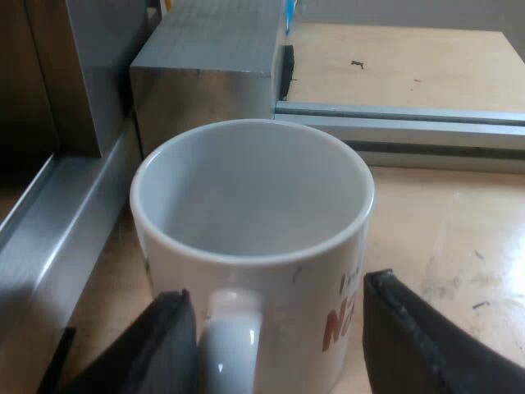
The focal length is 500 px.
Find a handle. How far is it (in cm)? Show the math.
Pixel: (234, 345)
Edge pixels: (201, 339), (258, 346)
Span in pixels = sqrt((258 - 201)^2 + (346 - 339)^2) = 57 px
Physical span: about 1.6 cm
Depth = focal length * physical span / span in pixels = 500 * 1.6 / 57 = 14.0 cm
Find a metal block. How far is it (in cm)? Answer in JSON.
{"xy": [205, 74], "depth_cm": 26.9}
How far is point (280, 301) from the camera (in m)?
0.152
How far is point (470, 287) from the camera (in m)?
0.258
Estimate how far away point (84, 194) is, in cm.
23.1
